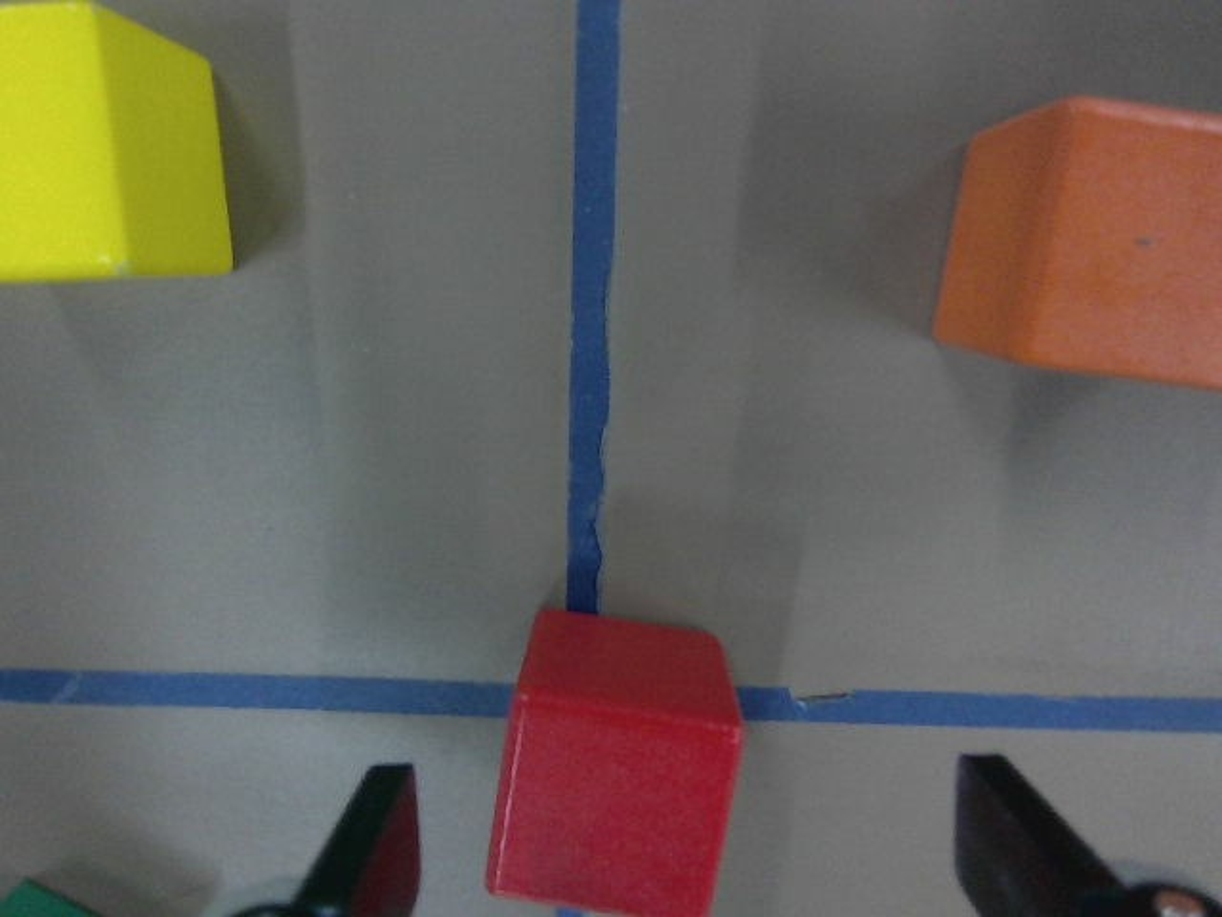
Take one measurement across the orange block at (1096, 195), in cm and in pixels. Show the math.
True span ≈ 4.8 cm
Opposite edges: (1076, 369), (1108, 100)
Span in the image = √((1108 − 1076)² + (369 − 100)²) = 271 px
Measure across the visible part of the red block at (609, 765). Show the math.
True span ≈ 4.8 cm
Opposite edges: (506, 750), (733, 783)
Span in the image = √((733 − 506)² + (783 − 750)²) = 229 px
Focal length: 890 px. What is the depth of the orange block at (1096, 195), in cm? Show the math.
Depth = focal length × true span / span in the image = 890 × 4.8 / 271 = 15.8 cm
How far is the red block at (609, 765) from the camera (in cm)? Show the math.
Depth = focal length × true span / span in the image = 890 × 4.8 / 229 = 18.7 cm
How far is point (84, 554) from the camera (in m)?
0.229
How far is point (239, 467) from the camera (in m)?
0.223
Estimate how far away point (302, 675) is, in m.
0.235
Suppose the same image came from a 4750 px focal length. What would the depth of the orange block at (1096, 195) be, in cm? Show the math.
Depth = focal length × true span / span in the image = 4750 × 4.8 / 271 = 84.1 cm
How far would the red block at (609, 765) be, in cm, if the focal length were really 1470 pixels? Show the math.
Depth = focal length × true span / span in the image = 1470 × 4.8 / 229 = 30.8 cm
